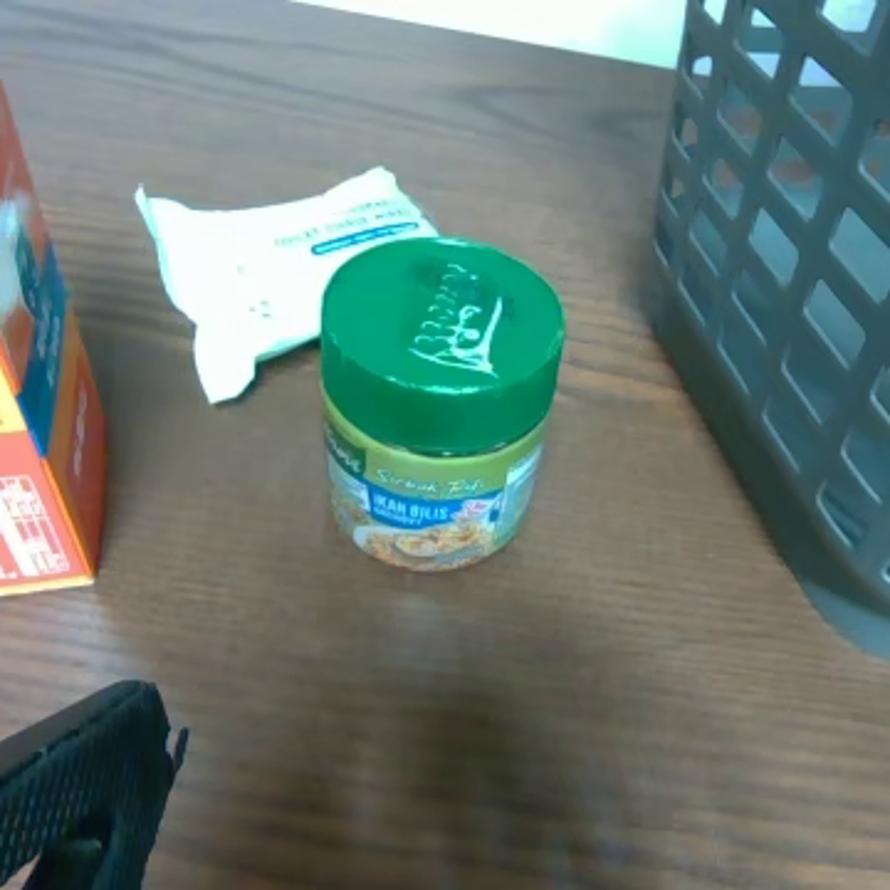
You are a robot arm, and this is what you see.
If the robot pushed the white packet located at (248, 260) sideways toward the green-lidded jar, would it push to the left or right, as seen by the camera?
Right

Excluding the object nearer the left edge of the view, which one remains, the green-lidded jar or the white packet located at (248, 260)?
The green-lidded jar

